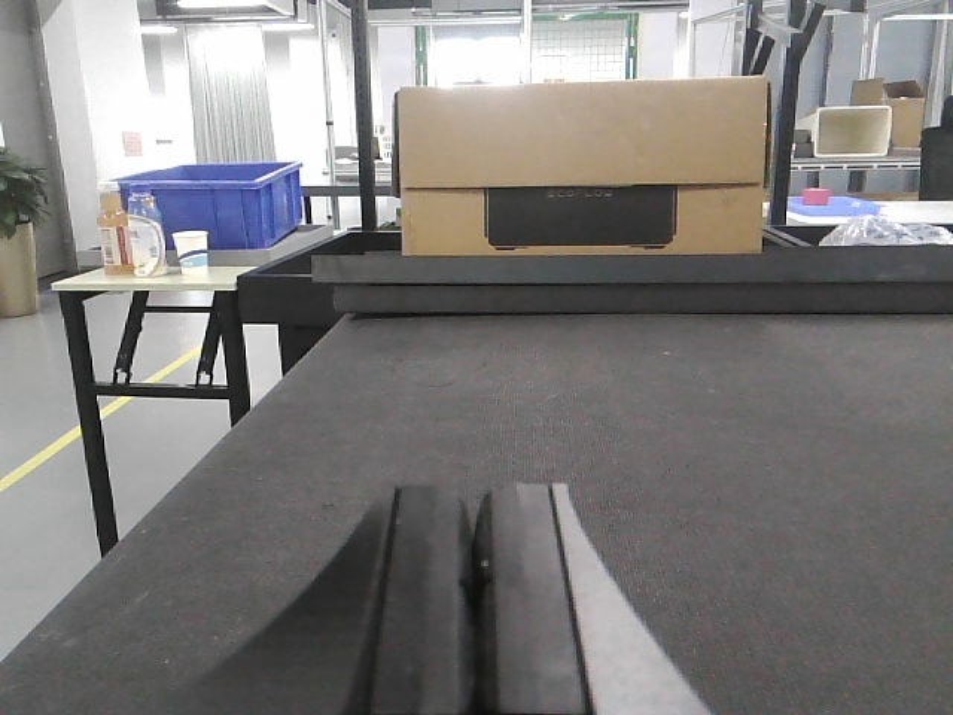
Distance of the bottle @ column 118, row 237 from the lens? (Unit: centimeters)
153.7 centimeters
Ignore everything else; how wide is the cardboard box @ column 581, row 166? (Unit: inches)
8.5 inches
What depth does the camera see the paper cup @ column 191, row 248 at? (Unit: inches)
57.5 inches
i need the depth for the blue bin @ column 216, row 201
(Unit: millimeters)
1537 millimeters
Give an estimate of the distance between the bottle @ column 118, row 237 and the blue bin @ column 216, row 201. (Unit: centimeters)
21.5 centimeters
